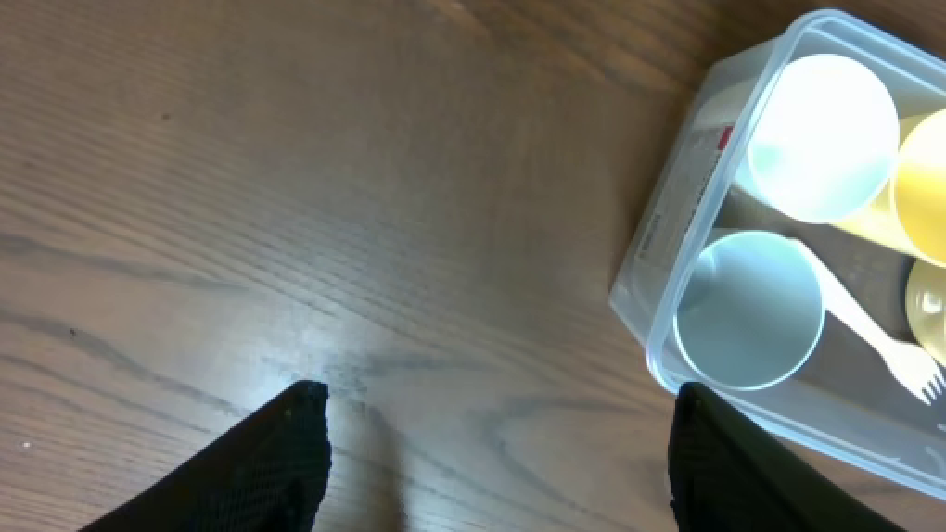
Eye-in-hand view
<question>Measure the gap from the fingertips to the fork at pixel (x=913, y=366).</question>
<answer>approx 0.408 metres</answer>
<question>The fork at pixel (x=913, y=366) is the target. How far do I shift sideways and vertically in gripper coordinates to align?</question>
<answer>right: 0.275 metres / down: 0.194 metres</answer>
